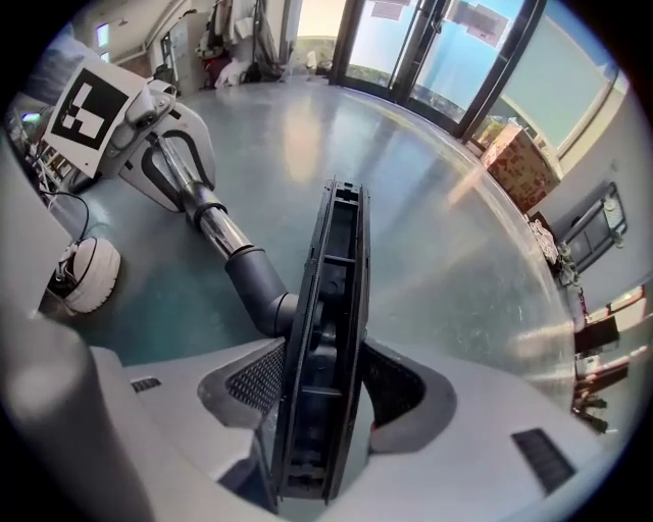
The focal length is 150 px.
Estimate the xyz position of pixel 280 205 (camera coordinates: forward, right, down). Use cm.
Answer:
(19.3, -6.0, -7.8)

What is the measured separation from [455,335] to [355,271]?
0.581 feet

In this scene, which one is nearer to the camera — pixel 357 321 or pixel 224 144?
pixel 357 321

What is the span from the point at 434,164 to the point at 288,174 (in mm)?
486

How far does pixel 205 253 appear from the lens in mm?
151

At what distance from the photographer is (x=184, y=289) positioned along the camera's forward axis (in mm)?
128

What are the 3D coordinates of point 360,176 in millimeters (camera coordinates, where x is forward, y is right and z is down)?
(257, 64, -160)

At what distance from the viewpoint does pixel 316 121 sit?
0.371m

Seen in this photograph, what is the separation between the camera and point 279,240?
17.1cm

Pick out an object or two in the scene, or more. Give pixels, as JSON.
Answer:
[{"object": "cardboard box", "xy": [519, 162]}]

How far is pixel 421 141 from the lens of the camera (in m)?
0.514

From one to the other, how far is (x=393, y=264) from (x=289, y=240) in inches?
5.09

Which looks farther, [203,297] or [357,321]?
[203,297]

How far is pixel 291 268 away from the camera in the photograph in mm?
158

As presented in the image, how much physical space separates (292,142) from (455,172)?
1.922ft

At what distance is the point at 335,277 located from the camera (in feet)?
0.363

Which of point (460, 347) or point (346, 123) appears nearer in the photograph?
point (460, 347)

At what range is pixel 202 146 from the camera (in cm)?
12.4
